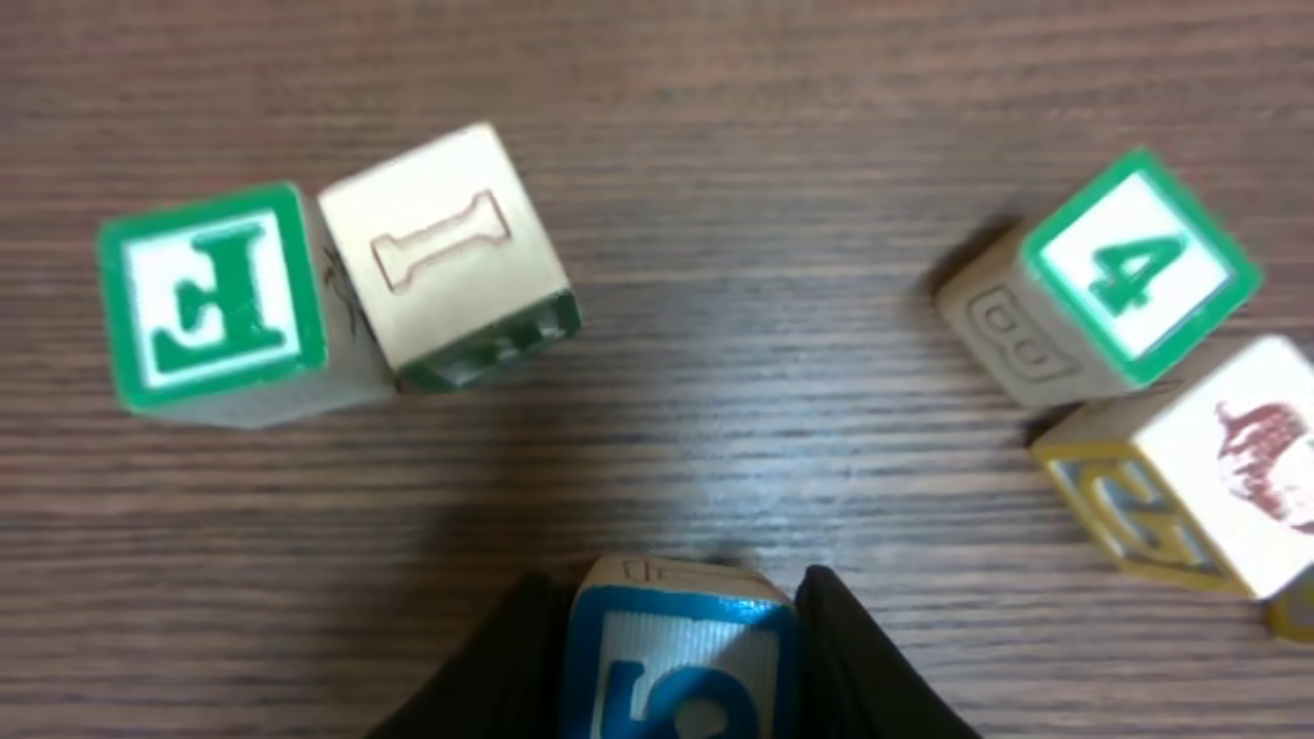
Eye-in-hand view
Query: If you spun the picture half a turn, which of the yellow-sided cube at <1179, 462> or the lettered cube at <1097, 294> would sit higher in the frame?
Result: The yellow-sided cube.
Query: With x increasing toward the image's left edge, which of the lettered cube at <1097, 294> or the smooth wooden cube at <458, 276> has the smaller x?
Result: The lettered cube.
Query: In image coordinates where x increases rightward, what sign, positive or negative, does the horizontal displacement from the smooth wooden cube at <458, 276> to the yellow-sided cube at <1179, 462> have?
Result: Positive.
